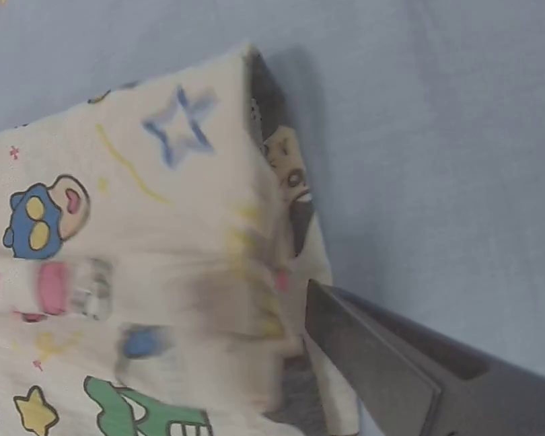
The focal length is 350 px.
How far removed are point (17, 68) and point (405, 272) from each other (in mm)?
219

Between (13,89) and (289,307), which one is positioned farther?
(13,89)

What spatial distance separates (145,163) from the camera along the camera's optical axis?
10.9 centimetres

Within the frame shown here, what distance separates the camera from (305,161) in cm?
10.6

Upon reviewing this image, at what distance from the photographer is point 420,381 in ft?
0.222

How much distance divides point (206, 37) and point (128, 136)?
4.9 cm

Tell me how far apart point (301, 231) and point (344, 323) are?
29 mm

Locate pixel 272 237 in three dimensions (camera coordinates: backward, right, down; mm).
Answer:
(-99, 0, 5)

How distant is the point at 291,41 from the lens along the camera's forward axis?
0.109 metres

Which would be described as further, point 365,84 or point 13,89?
point 13,89

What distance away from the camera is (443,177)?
0.315ft

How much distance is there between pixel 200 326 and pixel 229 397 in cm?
2.0

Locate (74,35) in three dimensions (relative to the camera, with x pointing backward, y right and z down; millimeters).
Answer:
(-142, -98, -93)

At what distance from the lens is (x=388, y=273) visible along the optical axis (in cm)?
9.8

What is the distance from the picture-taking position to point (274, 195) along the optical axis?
10.0cm

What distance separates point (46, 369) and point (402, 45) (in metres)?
0.168

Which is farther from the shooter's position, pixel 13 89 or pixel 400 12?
pixel 13 89

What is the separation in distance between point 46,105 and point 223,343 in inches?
5.67

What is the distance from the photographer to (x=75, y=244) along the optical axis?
0.391 ft

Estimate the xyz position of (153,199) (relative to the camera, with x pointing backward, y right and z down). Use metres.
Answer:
(-0.107, -0.037, -0.005)

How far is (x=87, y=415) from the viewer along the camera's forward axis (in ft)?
0.361
